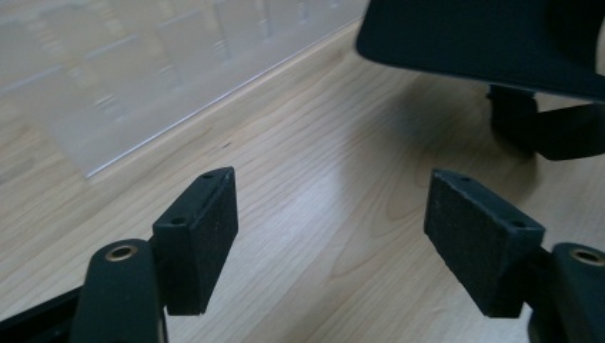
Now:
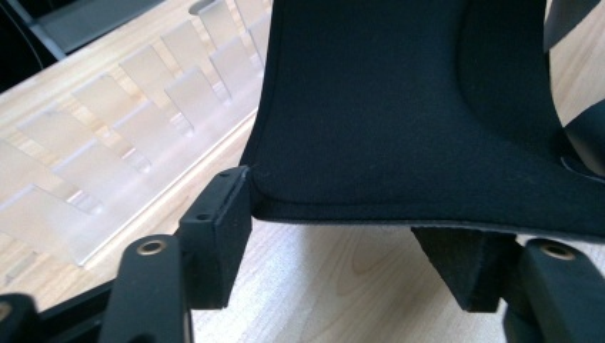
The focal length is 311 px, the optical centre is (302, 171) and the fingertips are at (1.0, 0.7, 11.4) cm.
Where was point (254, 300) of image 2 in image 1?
[283, 232]
